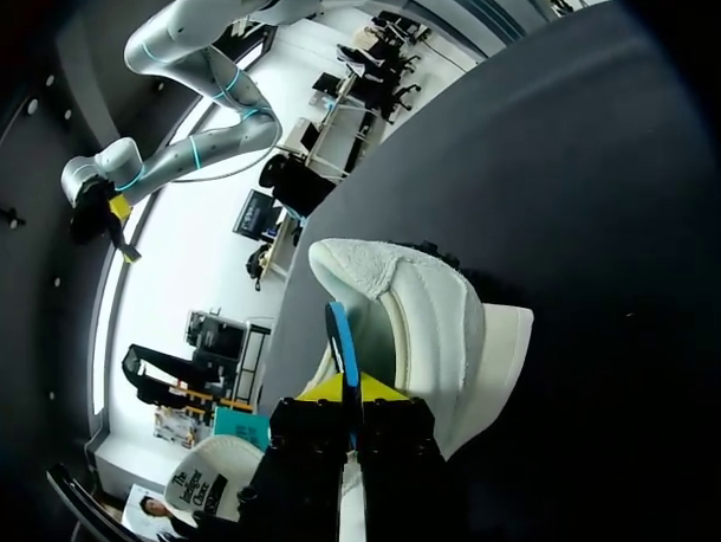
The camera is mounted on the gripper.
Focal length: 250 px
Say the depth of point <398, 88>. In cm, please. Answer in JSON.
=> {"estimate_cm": 306.0}
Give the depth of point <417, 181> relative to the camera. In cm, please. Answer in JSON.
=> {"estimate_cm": 28.9}
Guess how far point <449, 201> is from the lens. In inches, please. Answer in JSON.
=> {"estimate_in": 8.8}
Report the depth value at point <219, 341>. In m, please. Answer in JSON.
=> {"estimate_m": 2.206}
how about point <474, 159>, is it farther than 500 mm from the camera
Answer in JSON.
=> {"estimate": false}
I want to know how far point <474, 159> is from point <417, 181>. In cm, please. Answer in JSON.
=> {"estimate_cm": 9.2}
